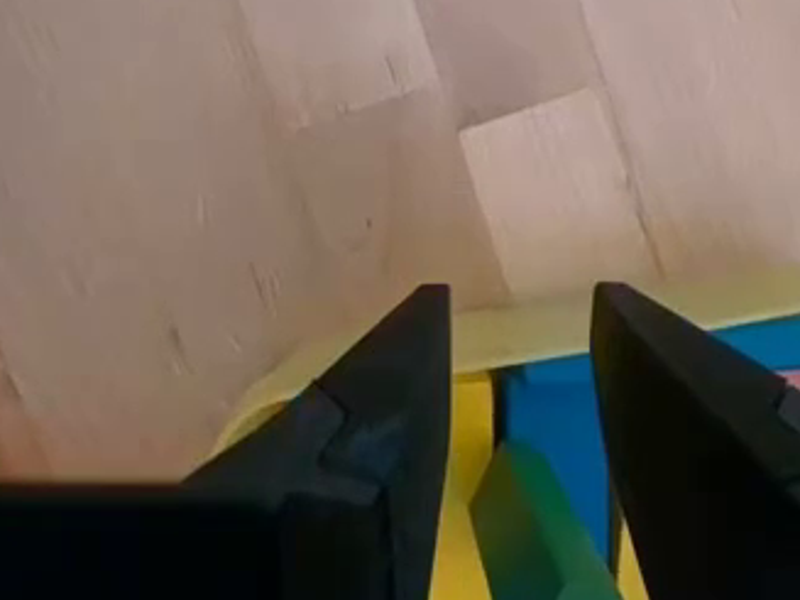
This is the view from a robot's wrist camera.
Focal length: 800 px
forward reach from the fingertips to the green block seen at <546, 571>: 0.028 m
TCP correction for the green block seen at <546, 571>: 0.009 m to the right, 0.075 m down
